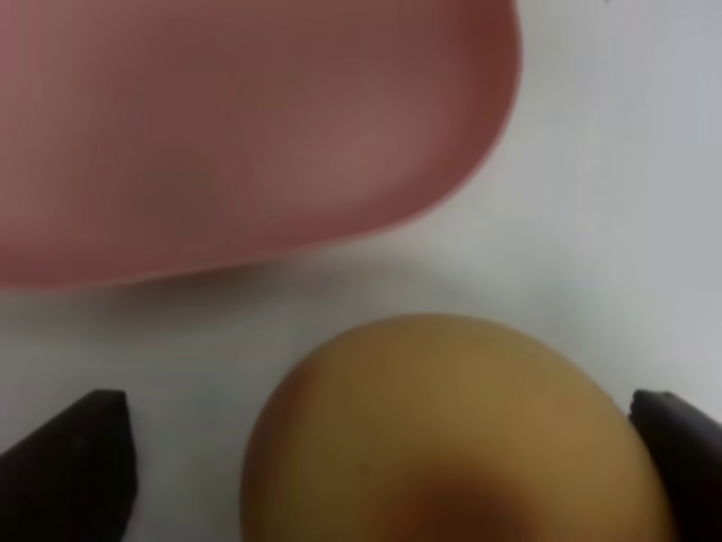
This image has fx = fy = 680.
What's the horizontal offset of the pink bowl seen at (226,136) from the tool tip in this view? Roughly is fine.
Left: 31 millimetres.
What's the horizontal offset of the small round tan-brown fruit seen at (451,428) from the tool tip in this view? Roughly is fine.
Right: 7 millimetres.
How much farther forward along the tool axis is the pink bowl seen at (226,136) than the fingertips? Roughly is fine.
Approx. 37 millimetres.
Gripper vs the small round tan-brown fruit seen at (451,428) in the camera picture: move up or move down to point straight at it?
Up.
